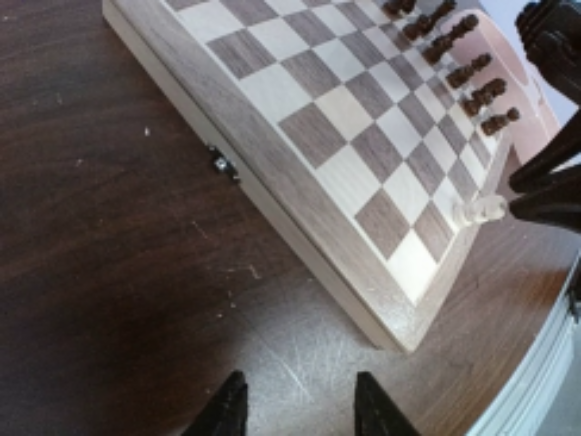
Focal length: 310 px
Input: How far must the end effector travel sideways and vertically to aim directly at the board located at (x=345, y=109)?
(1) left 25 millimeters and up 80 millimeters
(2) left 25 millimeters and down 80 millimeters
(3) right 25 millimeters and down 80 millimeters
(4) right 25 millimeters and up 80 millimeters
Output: 4
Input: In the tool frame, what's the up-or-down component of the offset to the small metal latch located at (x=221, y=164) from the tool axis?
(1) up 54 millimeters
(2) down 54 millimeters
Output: 1
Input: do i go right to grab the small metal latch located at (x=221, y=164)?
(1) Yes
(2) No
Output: 2
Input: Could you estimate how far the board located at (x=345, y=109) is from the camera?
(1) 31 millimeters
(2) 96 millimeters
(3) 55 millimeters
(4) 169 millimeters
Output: 4
